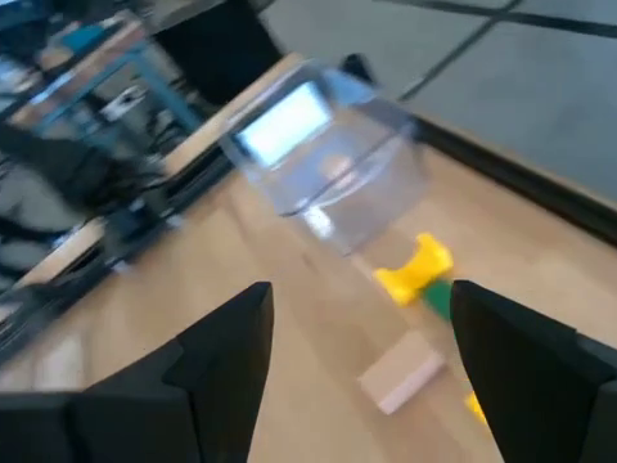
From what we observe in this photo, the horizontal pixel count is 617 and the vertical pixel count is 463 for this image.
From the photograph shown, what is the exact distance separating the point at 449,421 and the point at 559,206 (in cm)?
20.2

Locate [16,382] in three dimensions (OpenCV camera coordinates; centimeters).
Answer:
(-41.4, 21.4, 60.1)

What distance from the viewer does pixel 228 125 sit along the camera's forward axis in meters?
0.54

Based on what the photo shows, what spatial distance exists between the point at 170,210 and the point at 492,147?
45.9 centimetres

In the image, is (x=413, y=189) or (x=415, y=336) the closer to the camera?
(x=415, y=336)

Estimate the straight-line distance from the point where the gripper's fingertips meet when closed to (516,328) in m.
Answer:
0.04

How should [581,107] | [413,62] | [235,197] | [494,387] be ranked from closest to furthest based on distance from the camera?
[494,387] → [235,197] → [581,107] → [413,62]

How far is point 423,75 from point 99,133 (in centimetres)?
179.9

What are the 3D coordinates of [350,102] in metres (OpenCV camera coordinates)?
(0.056, -0.169, 0.538)

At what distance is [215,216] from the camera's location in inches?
23.68

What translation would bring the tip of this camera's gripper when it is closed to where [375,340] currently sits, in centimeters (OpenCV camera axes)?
(4.5, 7.9, 25.8)

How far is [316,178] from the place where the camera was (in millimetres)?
534

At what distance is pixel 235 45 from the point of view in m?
2.41

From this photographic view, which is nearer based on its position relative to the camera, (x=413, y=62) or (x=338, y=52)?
(x=413, y=62)

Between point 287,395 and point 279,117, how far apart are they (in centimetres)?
34.4

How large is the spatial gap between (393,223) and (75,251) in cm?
57.7

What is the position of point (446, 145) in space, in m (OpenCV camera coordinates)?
(0.153, -0.094, 0.448)

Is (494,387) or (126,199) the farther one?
(126,199)

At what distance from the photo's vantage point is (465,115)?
1.64 metres

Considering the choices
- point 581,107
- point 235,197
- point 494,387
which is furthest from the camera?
point 581,107

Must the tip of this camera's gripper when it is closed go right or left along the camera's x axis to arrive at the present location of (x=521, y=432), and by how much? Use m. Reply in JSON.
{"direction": "right", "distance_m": 0.023}

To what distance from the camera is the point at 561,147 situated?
4.354 feet

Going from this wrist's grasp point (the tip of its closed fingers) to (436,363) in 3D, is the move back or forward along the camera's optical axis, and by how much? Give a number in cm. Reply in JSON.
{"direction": "forward", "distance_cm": 20.2}

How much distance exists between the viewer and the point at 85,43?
1.71 metres

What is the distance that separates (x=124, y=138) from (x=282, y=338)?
2351mm

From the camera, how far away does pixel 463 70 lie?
1.82 meters

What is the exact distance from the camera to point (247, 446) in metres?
0.08
